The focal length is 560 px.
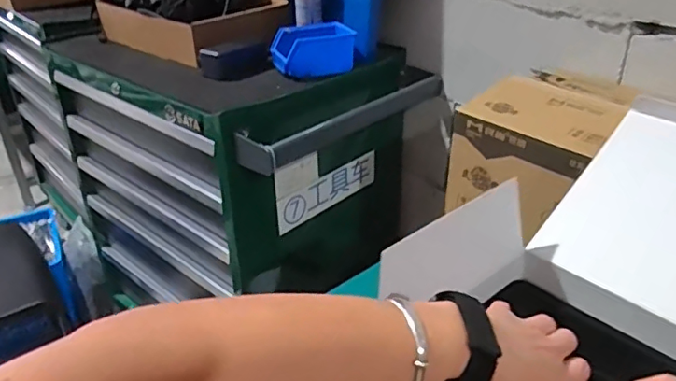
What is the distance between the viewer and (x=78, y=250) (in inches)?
63.42

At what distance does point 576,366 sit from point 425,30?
794 mm

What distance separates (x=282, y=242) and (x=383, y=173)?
290 millimetres

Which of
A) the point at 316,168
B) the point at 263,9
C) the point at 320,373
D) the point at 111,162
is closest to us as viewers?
the point at 320,373

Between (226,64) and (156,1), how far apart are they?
0.29 m

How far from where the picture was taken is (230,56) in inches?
39.69

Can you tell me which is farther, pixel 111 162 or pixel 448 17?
pixel 111 162

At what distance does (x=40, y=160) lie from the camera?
6.368 ft

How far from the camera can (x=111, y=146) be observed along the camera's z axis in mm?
1315

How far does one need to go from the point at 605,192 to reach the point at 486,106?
0.744ft

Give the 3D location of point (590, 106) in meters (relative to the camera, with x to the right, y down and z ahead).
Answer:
(0.325, -0.108, 0.715)

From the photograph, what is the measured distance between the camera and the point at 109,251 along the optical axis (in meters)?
1.46

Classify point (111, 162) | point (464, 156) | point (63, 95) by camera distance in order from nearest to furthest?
point (464, 156), point (63, 95), point (111, 162)

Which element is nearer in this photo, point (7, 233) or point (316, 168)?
point (316, 168)

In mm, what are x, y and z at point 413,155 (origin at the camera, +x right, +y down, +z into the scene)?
(164, -77, 1213)

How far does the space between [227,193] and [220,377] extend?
667mm

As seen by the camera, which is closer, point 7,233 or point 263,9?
point 263,9

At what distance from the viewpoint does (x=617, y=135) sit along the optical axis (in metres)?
0.58

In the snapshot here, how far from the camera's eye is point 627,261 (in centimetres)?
52.0

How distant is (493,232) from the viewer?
511 mm

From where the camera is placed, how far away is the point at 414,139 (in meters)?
1.19

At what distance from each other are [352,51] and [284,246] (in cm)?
37.2

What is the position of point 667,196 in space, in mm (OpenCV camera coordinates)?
(316, 6, 533)
